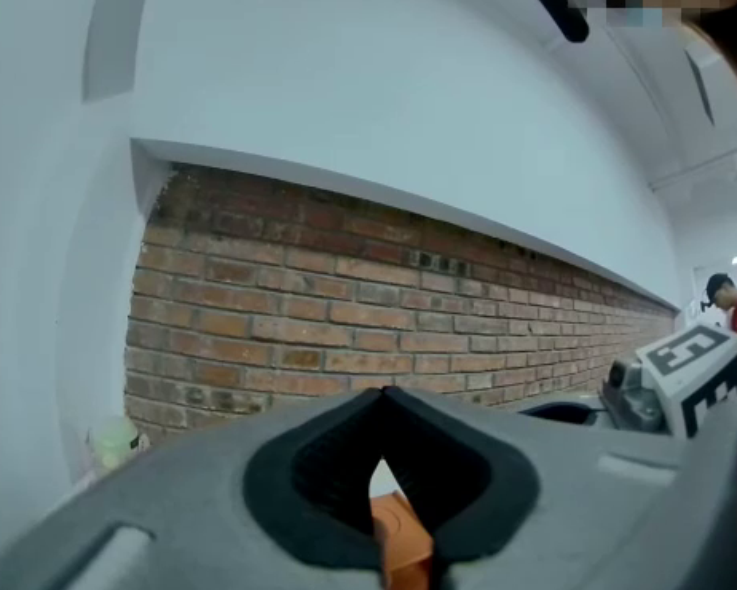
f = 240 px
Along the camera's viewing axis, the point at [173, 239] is 472 mm out.
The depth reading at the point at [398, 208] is 656 mm.
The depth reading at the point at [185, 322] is 475 mm.
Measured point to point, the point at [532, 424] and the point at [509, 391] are 870 mm apart.
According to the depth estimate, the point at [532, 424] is 68 mm from the camera.
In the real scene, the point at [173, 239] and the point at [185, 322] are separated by 194 mm, point to point.
